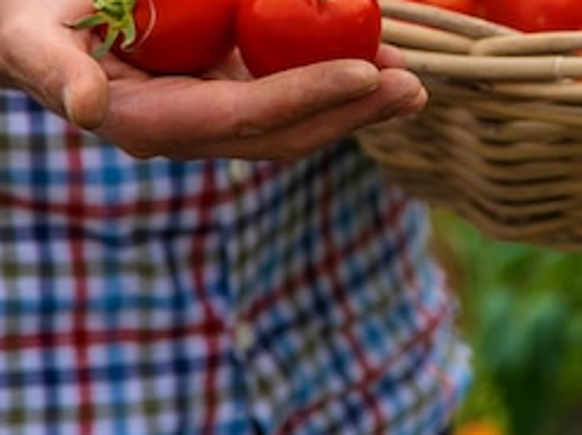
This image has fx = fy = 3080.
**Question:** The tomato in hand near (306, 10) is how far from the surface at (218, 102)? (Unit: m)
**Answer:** Approx. 0.06 metres

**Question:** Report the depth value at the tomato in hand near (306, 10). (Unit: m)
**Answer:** Approx. 1.34 metres

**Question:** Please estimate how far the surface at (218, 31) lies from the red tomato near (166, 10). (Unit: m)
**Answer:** Approx. 0.03 metres

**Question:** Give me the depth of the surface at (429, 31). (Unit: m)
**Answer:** Approx. 1.43 metres

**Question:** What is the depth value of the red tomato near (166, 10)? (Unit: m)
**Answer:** Approx. 1.37 metres

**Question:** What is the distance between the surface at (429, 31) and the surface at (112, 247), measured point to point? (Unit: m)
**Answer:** Approx. 0.24 metres

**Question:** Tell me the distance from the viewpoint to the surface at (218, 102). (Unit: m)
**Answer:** Approx. 1.32 metres

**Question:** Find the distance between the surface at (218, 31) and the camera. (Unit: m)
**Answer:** Approx. 1.39 metres

